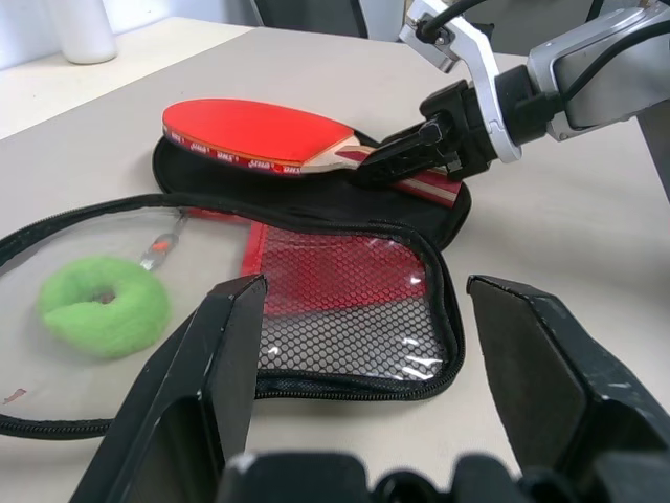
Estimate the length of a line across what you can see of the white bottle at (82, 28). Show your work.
True span ≈ 7.0 cm
Edges: (58, 36), (108, 21)
Span in pixels = √((108 - 58)² + (36 - 21)²) = 52 px
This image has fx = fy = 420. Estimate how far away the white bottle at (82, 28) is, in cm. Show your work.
Depth = focal length · true span / span in pixels = 420 · 7.0 / 52 = 56.5 cm
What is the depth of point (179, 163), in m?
0.34
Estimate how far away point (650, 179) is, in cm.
32.7
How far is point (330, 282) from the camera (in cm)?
23.9
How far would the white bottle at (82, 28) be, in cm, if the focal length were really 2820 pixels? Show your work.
Depth = focal length · true span / span in pixels = 2820 · 7.0 / 52 = 379.6 cm
